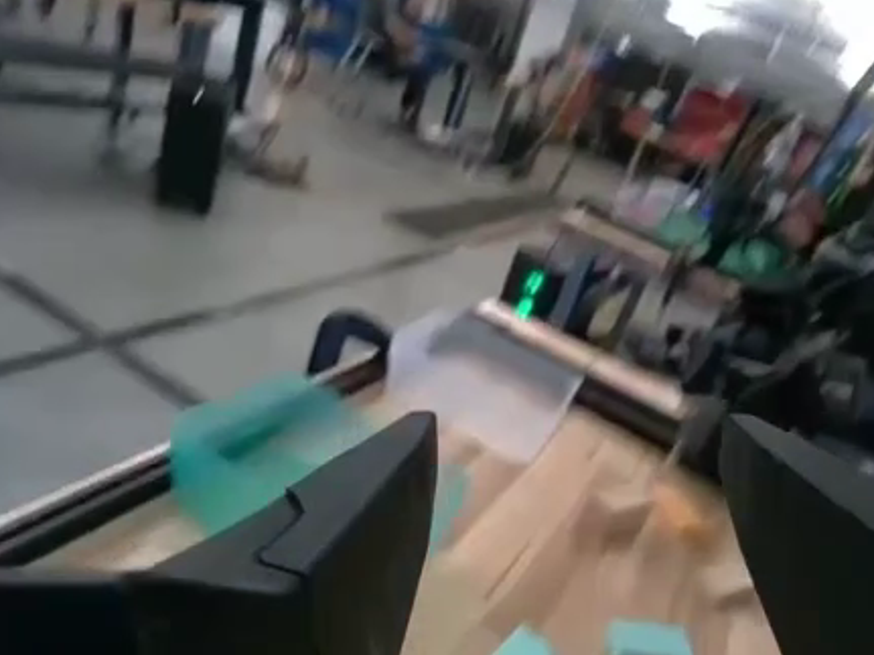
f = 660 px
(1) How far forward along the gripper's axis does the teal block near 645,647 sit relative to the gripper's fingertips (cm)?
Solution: Looks like 26.8 centimetres.
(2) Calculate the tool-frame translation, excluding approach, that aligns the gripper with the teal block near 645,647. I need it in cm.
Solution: Move 7.1 centimetres to the right and 31.8 centimetres down.
